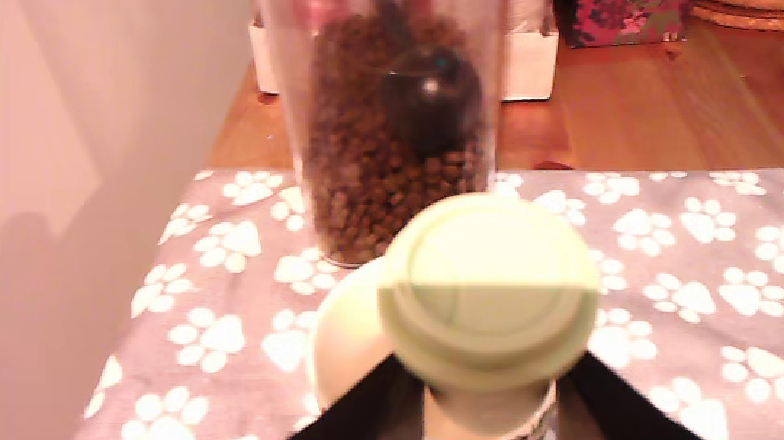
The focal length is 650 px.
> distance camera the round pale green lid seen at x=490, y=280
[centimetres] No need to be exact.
10 cm
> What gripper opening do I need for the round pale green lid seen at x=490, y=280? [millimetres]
33 mm
